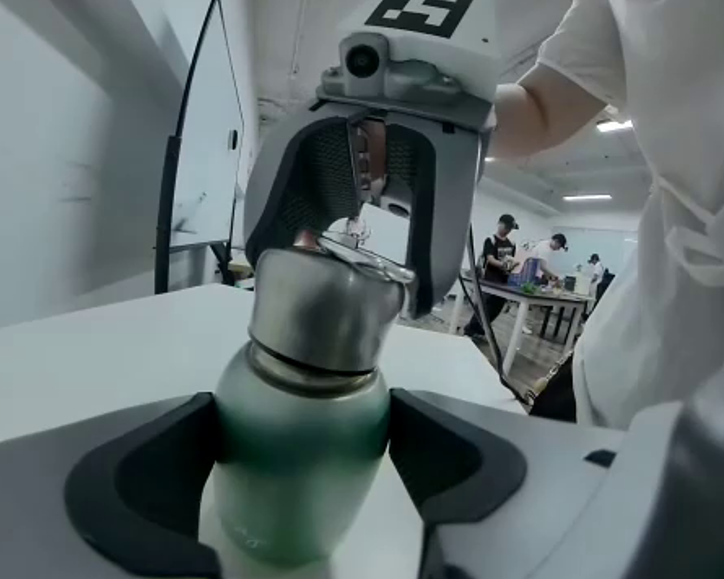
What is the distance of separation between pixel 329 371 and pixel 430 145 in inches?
4.29

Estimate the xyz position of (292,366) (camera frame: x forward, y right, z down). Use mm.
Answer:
(84, -24, 28)

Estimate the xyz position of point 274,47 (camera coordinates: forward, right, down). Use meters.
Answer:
(2.026, -0.881, -2.932)

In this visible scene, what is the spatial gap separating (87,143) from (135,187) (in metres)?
0.34

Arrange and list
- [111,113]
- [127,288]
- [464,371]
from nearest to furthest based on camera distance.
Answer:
[464,371], [111,113], [127,288]

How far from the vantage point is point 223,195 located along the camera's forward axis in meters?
1.20

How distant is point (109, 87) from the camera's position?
353 mm

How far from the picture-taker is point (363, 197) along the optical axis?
0.582 ft

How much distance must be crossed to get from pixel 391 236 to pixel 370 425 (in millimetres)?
5053

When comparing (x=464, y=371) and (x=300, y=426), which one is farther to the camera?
(x=464, y=371)

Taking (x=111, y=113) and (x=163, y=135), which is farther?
(x=163, y=135)

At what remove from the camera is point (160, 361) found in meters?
0.20

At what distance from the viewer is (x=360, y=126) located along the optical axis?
13.1 centimetres

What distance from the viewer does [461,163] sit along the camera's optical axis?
0.339 feet

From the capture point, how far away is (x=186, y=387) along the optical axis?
18.4 cm

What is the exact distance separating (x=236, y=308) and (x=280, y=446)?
1.332 feet

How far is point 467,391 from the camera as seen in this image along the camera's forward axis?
29.3cm

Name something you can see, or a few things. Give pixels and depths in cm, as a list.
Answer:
- steel lid [324,308]: 7.9 cm
- green bottle [296,464]: 8.1 cm
